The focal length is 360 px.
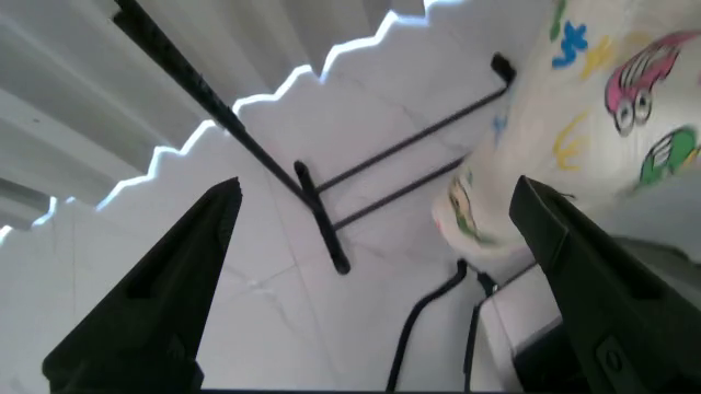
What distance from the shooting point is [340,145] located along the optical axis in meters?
1.154

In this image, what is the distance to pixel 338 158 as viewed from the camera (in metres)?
1.136

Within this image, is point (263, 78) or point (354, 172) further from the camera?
point (263, 78)

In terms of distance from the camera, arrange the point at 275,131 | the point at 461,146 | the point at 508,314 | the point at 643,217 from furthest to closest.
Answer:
1. the point at 275,131
2. the point at 461,146
3. the point at 643,217
4. the point at 508,314

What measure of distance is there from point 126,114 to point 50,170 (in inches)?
13.75

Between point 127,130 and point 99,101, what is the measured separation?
145 mm

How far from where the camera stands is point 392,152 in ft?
3.578

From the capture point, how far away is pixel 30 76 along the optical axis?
0.992m

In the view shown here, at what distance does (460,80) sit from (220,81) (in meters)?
0.818

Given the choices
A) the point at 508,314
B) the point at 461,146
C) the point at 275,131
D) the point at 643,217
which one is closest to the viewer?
the point at 508,314

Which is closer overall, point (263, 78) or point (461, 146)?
point (461, 146)

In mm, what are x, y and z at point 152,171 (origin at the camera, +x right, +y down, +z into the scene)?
(-716, -98, 1298)

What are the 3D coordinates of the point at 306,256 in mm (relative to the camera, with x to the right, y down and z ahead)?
(-120, 169, 1025)

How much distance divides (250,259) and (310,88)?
0.635 metres

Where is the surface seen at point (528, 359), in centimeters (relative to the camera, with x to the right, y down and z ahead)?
(30.0, 27.0, 58.7)

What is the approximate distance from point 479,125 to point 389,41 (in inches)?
18.59

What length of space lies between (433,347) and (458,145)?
56.5 centimetres

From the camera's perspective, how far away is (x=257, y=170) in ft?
3.898

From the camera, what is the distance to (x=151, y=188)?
1263mm

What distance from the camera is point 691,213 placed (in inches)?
32.33

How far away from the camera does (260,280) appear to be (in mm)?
1030

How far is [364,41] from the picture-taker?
4.262 feet

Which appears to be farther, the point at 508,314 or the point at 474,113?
the point at 474,113
